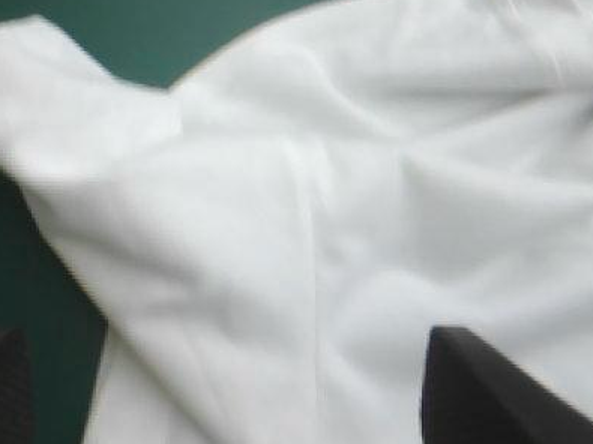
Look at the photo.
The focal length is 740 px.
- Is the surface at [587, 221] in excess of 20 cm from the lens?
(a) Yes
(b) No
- (a)
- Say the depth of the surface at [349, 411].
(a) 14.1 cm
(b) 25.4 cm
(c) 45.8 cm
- (b)
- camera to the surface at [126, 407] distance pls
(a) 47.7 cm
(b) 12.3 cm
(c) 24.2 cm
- (c)
